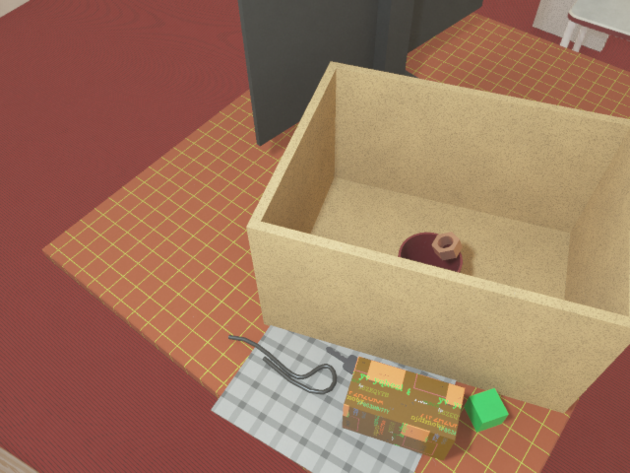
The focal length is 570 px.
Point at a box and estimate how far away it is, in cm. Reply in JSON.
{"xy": [403, 408], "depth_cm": 63.6}
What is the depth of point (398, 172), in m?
0.894
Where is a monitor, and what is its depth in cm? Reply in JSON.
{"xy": [324, 35], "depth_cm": 82.7}
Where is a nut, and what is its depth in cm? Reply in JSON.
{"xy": [444, 241], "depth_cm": 77.0}
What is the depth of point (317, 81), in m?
0.879
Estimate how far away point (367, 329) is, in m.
0.708
